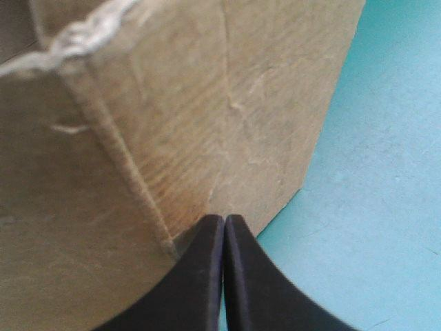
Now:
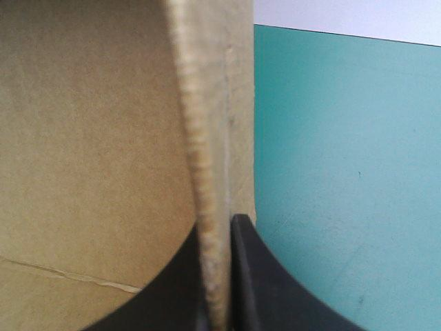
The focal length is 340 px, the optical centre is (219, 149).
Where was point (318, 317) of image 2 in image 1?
on the gripper
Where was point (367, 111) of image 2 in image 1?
out of view
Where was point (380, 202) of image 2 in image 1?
out of view
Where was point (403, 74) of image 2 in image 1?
out of view
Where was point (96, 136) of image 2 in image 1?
out of view
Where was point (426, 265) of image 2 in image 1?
out of view
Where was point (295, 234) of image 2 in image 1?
out of view
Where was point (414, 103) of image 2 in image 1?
out of view
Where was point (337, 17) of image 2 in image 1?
out of view
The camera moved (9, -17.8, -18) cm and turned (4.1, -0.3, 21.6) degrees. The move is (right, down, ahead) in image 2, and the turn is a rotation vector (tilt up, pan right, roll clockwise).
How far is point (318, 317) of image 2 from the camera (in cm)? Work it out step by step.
Same point in image 1: it moves with the camera, so can't triangulate
Estimated depth ≈ 6.4 cm
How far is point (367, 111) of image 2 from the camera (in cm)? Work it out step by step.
Same point in image 1: out of view, so can't triangulate
Estimated depth ≈ 45.4 cm
